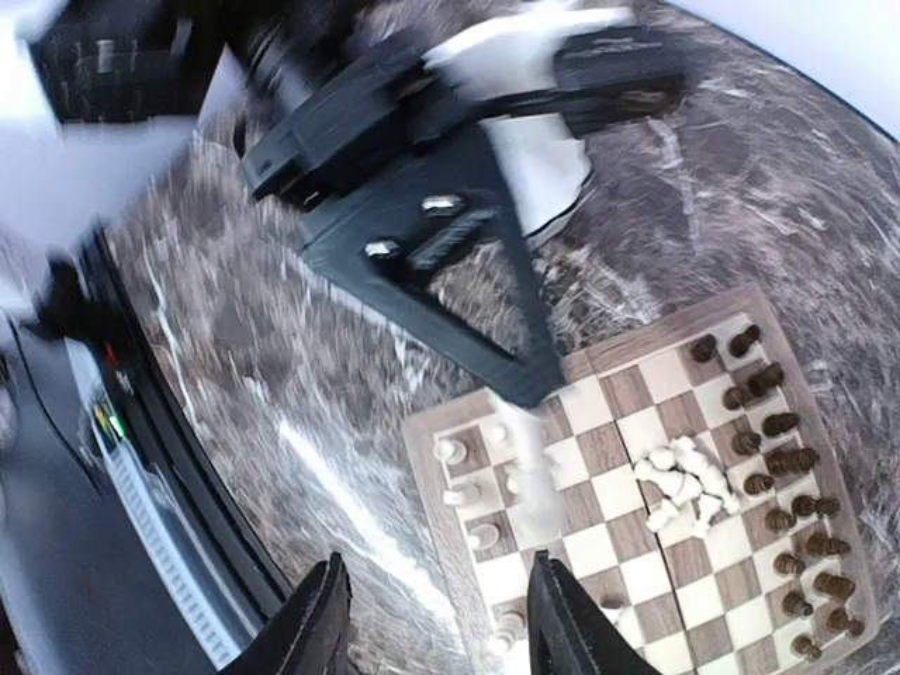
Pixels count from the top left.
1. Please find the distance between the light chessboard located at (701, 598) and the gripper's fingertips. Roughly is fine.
Estimated at 26 cm.
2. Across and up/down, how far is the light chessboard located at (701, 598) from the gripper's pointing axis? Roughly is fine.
Move the gripper 17 cm to the right and 17 cm down.
